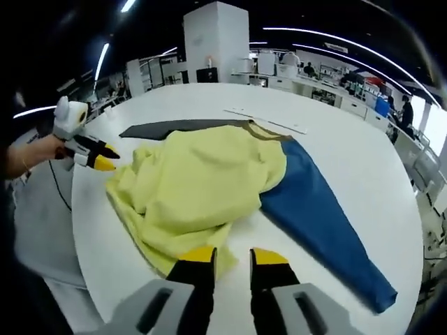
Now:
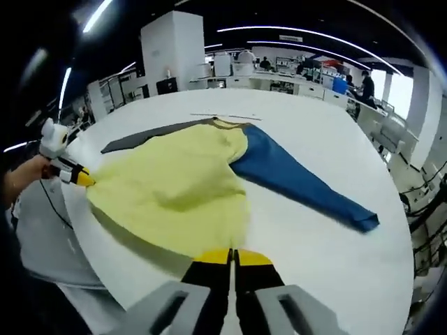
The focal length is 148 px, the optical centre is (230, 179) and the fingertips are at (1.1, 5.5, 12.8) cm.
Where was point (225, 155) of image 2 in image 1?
[257, 176]
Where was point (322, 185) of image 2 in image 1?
[355, 243]
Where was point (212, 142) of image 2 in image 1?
[243, 154]
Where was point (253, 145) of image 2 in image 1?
[292, 170]
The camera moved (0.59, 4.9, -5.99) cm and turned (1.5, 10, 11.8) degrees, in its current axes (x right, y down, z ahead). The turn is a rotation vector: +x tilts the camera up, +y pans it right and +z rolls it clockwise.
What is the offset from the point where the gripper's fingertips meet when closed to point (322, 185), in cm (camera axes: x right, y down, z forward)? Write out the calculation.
Match in image 1: (355, 243)
Lens distortion: too large to triangulate
Depth by eye ~ 22.4 cm
Right of the camera ~ 16.1 cm
Down from the camera ~ 1.1 cm
Offset = (right, down, depth) - fingertips = (16.1, 1.1, 22.4) - (1.1, 5.5, 12.8) = (15.0, -4.4, 9.6) cm
Between the fingers? no
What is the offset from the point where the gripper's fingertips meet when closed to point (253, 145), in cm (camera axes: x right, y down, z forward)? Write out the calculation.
Match in image 1: (292, 170)
Lens distortion: small
Corrected for the turn = (292, 170) rotated by (-1.5, -10, -11.8) degrees = (261, 165)
Shift in y = 165 - 145 = 20 px
Pixels from centre = 165 - 179 = -14 px
Depth = (focal length * move down - pixels from centre * move ahead) / shift = (148 * 4.9 - (-14) * (-5.99)) / 20 = (725.2 - 83.86) / 20 = 641.34 / 20 = 32.1 cm
Right of the camera ~ 5.0 cm
Down from the camera ~ -7.6 cm
Offset = (right, down, depth) - fingertips = (5.0, -7.6, 32.1) - (1.1, 5.5, 12.8) = (3.9, -13.1, 19.3) cm
Between the fingers? no
